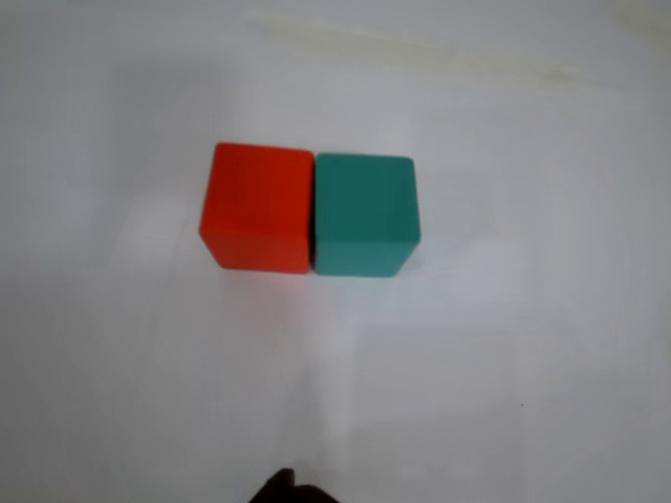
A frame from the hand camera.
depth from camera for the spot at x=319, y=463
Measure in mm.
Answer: 142
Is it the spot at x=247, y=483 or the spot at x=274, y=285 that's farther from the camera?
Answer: spot at x=274, y=285
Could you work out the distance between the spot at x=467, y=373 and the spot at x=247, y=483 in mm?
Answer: 101
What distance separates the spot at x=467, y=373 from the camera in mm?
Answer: 158
